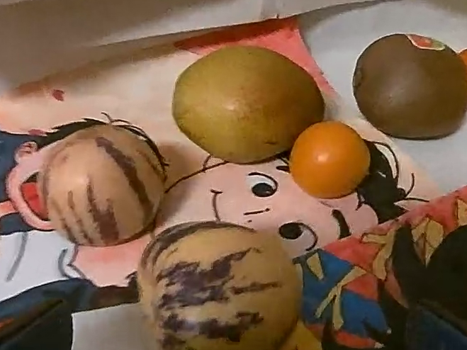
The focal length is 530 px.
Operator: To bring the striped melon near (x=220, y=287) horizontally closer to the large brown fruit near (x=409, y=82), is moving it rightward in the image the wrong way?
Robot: no
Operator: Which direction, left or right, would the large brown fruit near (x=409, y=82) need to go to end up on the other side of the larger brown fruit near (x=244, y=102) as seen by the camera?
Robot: left
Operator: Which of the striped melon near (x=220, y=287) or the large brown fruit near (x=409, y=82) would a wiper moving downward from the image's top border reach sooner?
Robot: the large brown fruit
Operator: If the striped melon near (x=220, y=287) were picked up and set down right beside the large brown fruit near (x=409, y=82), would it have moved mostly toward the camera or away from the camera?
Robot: away from the camera
